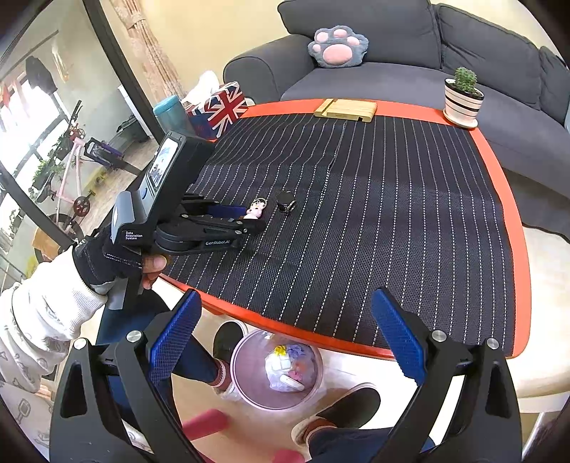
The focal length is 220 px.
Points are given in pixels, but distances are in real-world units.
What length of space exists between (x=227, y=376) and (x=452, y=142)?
2.538ft

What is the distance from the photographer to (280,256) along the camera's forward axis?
0.852ft

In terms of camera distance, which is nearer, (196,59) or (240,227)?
(240,227)

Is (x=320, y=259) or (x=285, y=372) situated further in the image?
(x=285, y=372)

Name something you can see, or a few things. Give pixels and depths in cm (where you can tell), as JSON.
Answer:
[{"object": "clear trash bin", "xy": [276, 370]}, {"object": "pink keychain", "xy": [255, 208], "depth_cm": 29.9}]

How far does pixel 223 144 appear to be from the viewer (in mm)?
462

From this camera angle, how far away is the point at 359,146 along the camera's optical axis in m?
0.342

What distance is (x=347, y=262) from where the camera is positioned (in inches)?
9.23

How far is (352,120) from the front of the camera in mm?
400

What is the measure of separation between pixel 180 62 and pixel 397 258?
1596 mm

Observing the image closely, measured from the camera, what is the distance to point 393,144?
0.329m

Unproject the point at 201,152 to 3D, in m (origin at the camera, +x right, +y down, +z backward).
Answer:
(-0.068, -0.064, -0.163)

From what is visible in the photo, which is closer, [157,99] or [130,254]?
[130,254]

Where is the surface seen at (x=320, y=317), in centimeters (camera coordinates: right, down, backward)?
(3.6, 8.7, -20.6)

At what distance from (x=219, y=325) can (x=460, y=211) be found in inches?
30.28

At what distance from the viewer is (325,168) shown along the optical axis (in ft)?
1.051

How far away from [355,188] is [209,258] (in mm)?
221

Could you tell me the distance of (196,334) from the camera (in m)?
0.709
